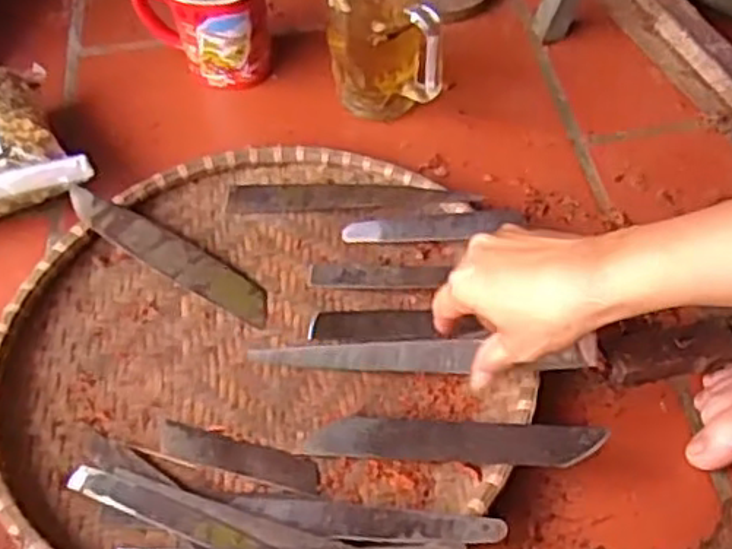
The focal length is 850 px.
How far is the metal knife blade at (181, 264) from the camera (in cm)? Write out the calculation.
Opposite edges: (71, 194), (267, 314)
Real size ≈ 16.1 cm
Size in the image = √((267 − 71)² + (314 − 194)²) = 230 px
Depth = focal length × real size / size in the image = 850 × 16.1 / 230 = 59.5 cm
